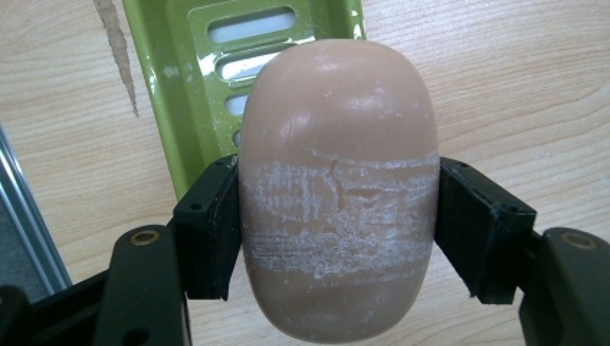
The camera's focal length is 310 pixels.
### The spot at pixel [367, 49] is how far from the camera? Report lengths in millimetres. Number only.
83

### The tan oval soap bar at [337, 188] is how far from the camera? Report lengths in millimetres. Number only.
79

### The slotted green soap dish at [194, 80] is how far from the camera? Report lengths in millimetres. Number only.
151

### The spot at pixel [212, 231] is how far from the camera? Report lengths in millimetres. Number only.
72

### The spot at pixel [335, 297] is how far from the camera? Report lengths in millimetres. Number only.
83

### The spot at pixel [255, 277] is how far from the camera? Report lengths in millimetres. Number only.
88

